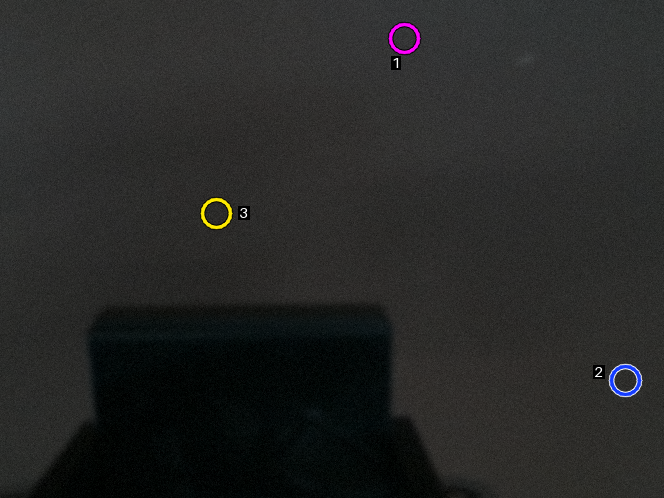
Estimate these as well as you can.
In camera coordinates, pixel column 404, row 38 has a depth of 22.3 centimeters.
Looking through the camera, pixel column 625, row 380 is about 28.2 centimeters away.
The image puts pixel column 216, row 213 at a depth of 24.5 centimeters.
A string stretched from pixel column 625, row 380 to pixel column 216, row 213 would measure 21.0 centimeters.
